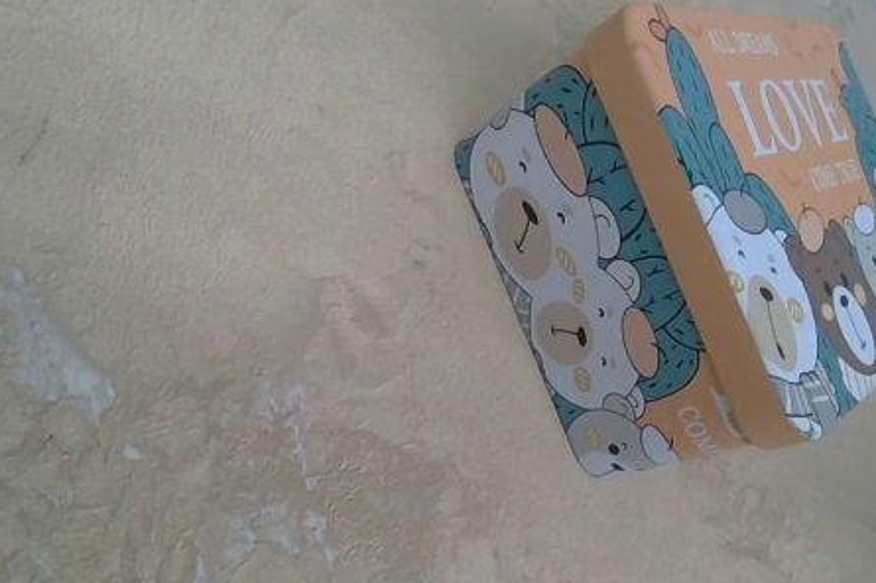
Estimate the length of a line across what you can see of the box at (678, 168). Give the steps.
True size ≈ 12.2 cm
Endpoints: (616, 17), (791, 443)
Size in pixels = sqrt((791 - 616)^2 + (443 - 17)^2) = 461 px
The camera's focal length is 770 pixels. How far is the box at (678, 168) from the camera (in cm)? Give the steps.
Distance = focal length * true size / size in pixels = 770 * 12.2 / 461 = 20.4 cm
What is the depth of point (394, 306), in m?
0.224
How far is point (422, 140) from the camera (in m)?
0.250
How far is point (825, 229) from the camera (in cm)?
24.8
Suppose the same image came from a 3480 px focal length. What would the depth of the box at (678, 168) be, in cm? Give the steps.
Distance = focal length * true size / size in pixels = 3480 * 12.2 / 461 = 92.1 cm
